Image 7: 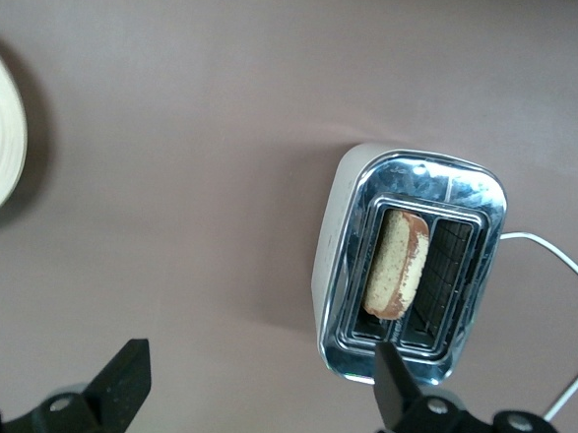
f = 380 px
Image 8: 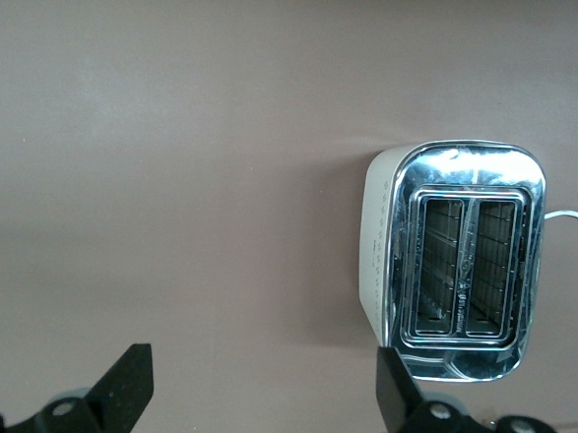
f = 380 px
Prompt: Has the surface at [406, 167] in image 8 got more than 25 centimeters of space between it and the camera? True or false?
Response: True

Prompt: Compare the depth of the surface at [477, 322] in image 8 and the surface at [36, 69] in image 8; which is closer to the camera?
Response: The surface at [477, 322] in image 8

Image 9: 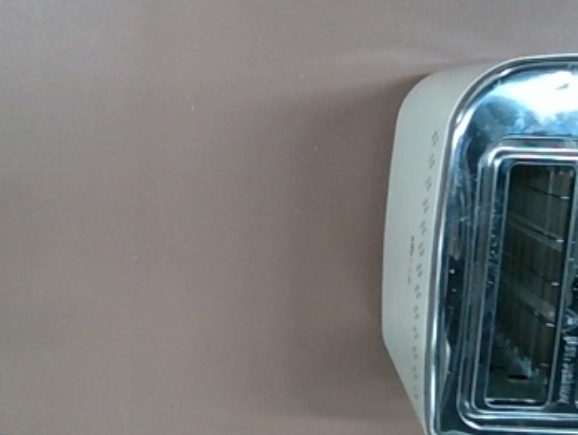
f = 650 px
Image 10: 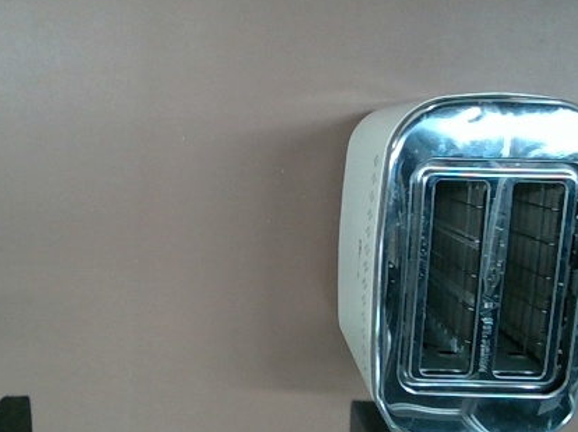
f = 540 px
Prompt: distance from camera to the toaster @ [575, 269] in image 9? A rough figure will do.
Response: 37 centimeters

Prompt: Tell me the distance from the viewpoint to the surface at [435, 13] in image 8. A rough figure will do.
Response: 51 centimeters

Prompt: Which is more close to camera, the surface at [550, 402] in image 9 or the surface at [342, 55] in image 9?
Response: The surface at [550, 402] in image 9

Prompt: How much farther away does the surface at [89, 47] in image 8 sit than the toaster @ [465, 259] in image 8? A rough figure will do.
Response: 14 centimeters

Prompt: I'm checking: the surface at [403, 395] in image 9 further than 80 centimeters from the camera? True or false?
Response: False

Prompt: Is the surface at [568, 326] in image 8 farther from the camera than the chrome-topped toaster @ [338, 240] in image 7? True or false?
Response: True

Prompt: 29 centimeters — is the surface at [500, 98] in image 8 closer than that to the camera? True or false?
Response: False

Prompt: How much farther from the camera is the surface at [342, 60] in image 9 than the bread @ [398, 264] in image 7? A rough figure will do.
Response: 17 centimeters

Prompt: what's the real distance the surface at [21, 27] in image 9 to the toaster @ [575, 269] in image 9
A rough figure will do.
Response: 43 centimeters

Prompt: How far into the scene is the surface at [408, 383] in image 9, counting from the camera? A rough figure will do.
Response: 43 centimeters

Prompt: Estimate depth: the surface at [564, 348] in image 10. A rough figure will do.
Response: 40 centimeters

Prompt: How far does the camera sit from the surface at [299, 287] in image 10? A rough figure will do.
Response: 56 centimeters

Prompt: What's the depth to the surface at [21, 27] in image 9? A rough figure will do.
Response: 50 centimeters

